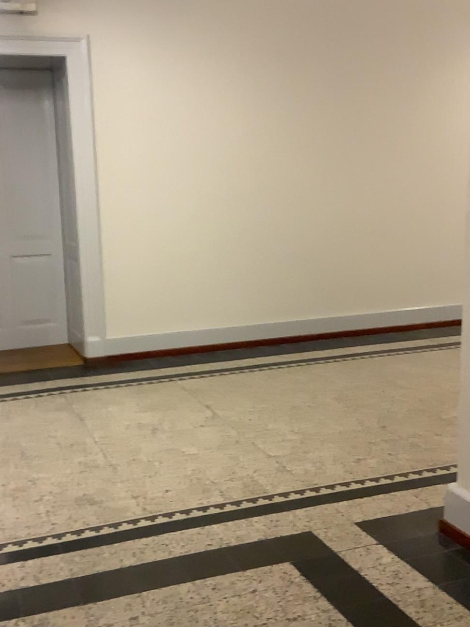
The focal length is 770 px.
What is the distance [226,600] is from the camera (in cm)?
271

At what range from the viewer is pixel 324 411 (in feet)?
15.7

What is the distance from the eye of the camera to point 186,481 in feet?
12.4

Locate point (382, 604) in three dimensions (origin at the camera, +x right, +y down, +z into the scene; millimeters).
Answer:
(503, 997, 2701)

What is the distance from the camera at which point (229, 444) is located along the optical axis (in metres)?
4.25

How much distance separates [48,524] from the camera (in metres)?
3.30

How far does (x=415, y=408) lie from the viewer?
4.87 meters

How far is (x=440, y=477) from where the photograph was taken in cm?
383

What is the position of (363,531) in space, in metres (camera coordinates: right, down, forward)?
(0.53, 0.90, 3.24)

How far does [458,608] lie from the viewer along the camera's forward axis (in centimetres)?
267

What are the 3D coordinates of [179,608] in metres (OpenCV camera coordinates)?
(-0.19, 1.01, 2.66)

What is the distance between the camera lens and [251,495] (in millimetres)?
3593
